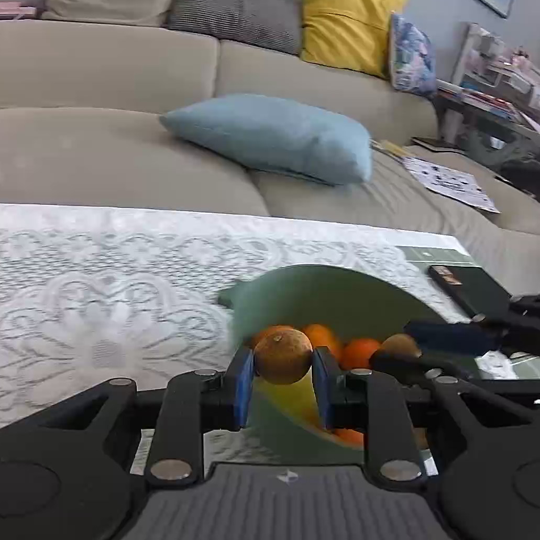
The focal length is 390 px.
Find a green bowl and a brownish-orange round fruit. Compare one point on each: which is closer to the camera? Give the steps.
Green bowl: pixel (350, 302), depth ≈ 35.7 cm
Brownish-orange round fruit: pixel (283, 354), depth ≈ 15.5 cm
Depths: 15.5 < 35.7
Closer: brownish-orange round fruit
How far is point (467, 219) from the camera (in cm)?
94.0
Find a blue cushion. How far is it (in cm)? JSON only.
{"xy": [268, 134], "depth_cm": 75.9}
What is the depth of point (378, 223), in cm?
77.7
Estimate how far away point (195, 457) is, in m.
0.064
